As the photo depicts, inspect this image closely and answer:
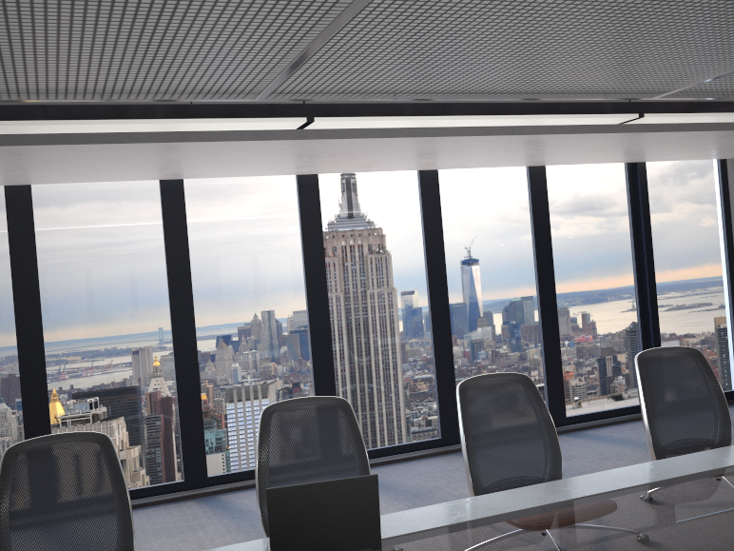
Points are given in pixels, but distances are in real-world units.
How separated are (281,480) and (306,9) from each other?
7.04ft

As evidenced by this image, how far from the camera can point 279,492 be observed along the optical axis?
8.89ft

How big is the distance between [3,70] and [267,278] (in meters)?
4.89

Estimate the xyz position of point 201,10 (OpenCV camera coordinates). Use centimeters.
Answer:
(-38, -60, 192)

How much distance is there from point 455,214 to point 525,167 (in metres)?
0.88

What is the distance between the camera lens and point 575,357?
26.9 feet

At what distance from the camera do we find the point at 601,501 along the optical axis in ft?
10.5

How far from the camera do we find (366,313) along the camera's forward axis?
7441mm

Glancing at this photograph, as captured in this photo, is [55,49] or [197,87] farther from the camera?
[197,87]

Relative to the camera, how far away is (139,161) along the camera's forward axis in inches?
220

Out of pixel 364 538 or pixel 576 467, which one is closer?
pixel 364 538

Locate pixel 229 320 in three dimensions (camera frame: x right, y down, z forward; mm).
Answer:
(-1138, 370, 7020)

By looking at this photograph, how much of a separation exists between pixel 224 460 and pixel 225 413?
0.38 metres

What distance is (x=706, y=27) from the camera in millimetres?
2404

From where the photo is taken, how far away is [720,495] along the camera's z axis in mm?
3148

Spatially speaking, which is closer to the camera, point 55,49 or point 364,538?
point 55,49

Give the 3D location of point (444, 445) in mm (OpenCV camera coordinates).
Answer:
(705, 1545, 7658)

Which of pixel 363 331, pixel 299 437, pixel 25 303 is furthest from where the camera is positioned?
pixel 363 331

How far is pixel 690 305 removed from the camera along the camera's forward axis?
8615mm

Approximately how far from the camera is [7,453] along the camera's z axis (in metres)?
3.18

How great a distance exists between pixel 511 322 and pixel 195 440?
3.09 meters

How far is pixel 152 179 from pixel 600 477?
4.32m

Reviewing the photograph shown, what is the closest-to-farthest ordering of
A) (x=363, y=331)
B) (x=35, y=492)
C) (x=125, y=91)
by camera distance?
(x=125, y=91) → (x=35, y=492) → (x=363, y=331)
